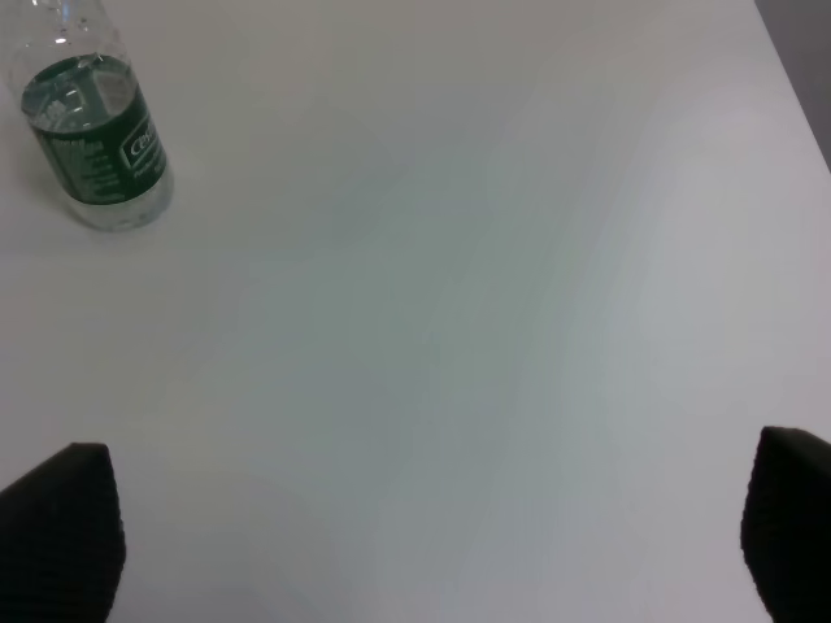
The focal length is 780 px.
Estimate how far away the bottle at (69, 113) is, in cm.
37.0
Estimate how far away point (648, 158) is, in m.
0.483
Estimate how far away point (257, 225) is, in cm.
44.7
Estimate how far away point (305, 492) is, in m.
0.354
